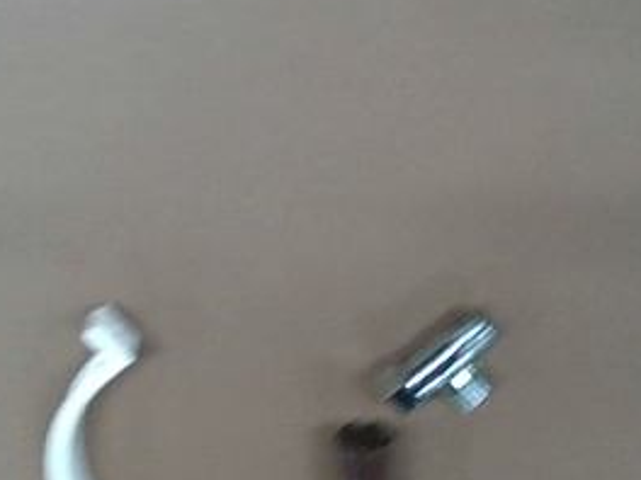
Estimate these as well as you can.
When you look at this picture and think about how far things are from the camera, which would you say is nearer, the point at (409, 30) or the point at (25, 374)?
the point at (409, 30)
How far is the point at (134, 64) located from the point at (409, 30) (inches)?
4.9 inches
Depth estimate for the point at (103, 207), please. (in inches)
17.8 inches
